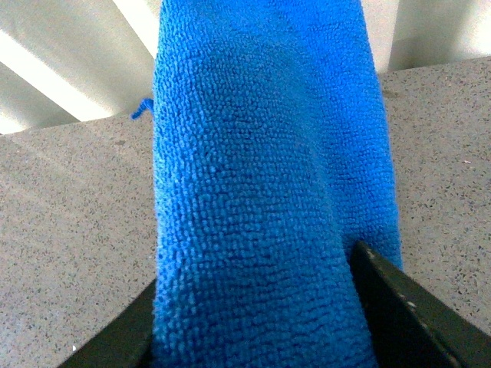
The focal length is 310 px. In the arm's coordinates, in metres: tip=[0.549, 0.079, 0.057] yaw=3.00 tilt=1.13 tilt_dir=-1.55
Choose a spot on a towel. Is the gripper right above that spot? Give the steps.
Towel: pixel (261, 192)
Where the gripper would land: (271, 252)
Error right in the picture ≈ 0.006 m, after correcting for the viewing angle (in raw pixels, the point is left of the landing spot)
Error up in the picture ≈ 0.002 m
Picture right, in the arm's axes = (cos(yaw), sin(yaw)) = (cos(3.00), sin(3.00)) = (-0.990, 0.141)
Picture up, in the arm's axes = (-sin(yaw), cos(yaw)) = (-0.141, -0.990)
Move = error right × picture right + error up × picture up = 0.006 × (-0.990, 0.141) + 0.002 × (-0.141, -0.990) = (-0.006, -0.001) m
Goal = tip + move = (0.549, 0.079) + (-0.006, -0.001) = (0.543, 0.078) m
Distance to move = √((-0.006)² + (-0.001)²) = 0.006 m
Lined up (within 0.02 m)? 0.006 < 0.02, so yes
